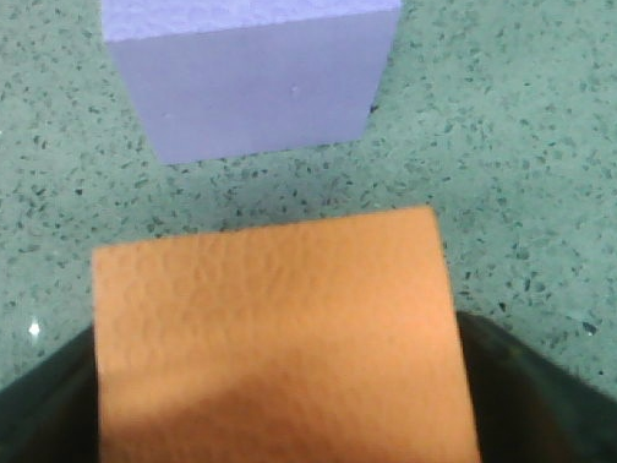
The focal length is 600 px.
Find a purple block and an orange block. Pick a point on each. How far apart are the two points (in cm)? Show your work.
Purple block: pixel (245, 52), depth ≈ 12.6 cm
Orange block: pixel (285, 395), depth ≈ 9.0 cm
Difference across the image ≈ 6.2 cm
Depth difference = 12.6 - 9.0 = 3.6 cm
Straight-line distance = √(difference across the image² + depth difference²) = √(6.2² + 3.6²) = 7.2 cm
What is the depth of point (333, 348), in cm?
9.3
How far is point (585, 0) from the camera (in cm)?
19.3
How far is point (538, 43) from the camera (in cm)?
18.8
